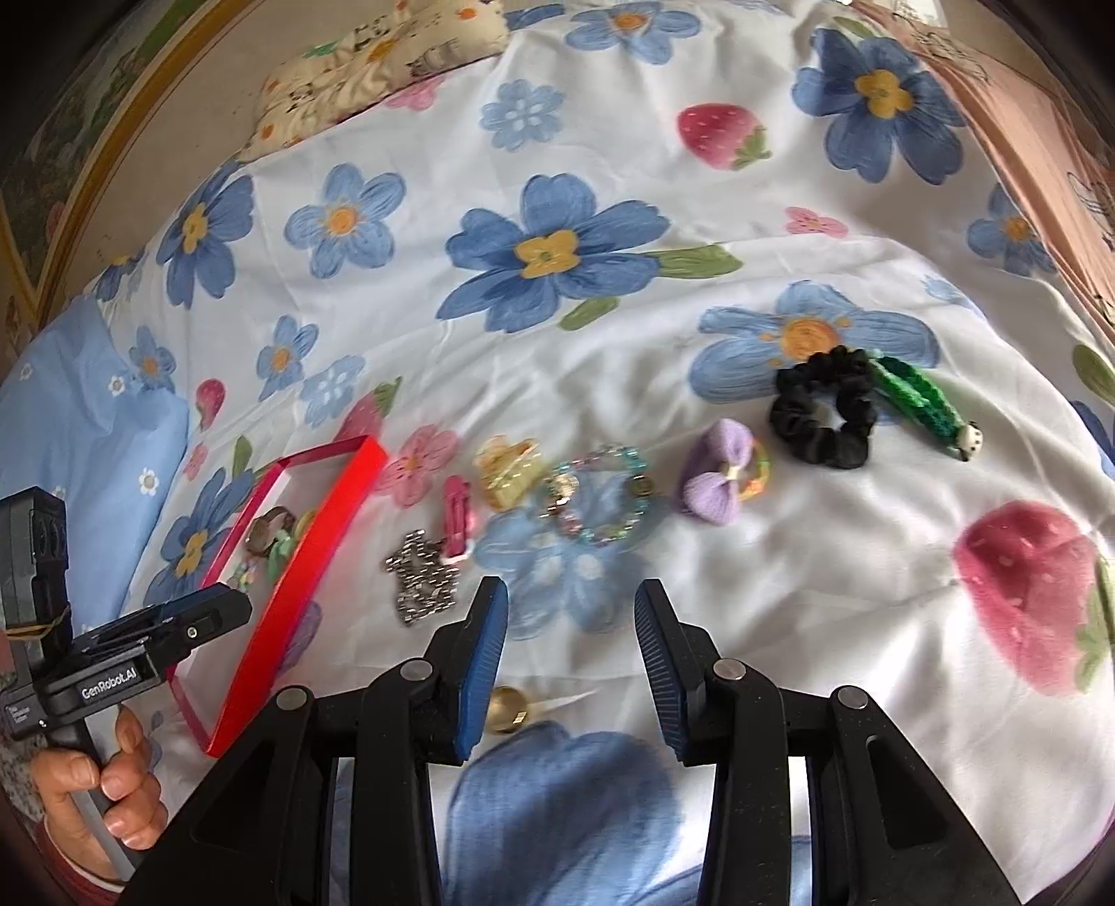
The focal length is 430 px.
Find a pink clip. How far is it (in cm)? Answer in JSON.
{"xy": [454, 492], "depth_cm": 26.6}
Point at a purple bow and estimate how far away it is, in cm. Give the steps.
Pixel: (718, 457)
Endpoints: (703, 519), (726, 419)
Span in pixels = √((726 - 703)² + (519 - 419)²) = 103 px
True span ≈ 4.9 cm
Depth = focal length × true span / span in pixels = 430 × 4.9 / 103 = 20.5 cm
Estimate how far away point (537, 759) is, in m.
0.142
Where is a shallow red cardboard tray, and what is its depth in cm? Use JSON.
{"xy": [253, 649], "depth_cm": 21.4}
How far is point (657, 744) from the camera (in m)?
0.134
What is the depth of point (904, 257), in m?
0.297
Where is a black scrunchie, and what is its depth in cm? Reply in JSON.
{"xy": [842, 369], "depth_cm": 19.1}
